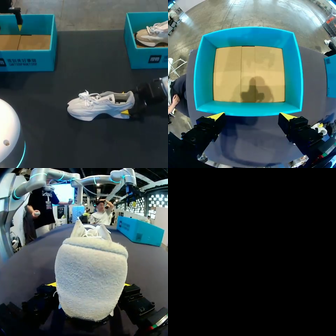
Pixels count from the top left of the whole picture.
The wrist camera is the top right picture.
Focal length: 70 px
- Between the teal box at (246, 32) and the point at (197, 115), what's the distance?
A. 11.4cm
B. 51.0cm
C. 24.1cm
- B
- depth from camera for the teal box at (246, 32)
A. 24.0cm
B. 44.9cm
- A
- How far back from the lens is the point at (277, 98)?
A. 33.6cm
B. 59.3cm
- A
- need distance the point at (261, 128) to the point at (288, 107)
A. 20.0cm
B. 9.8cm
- A
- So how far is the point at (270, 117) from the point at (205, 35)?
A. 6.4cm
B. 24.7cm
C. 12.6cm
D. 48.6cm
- D
